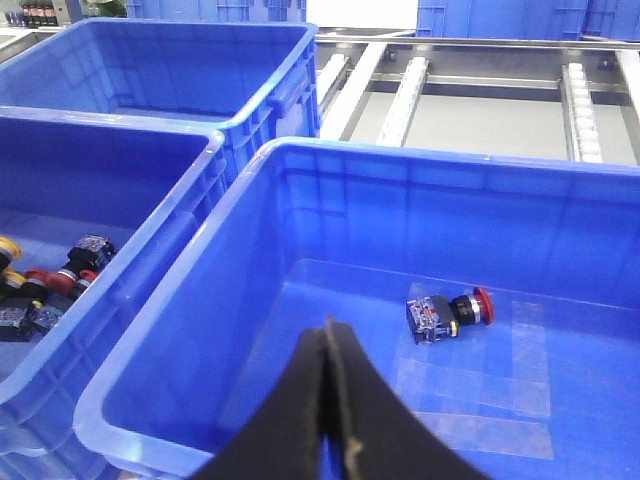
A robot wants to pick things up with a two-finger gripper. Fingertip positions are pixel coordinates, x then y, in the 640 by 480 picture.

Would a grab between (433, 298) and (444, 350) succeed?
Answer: Yes

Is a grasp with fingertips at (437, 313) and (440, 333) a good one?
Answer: No

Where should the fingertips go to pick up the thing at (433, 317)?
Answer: [[405, 332], [496, 321]]

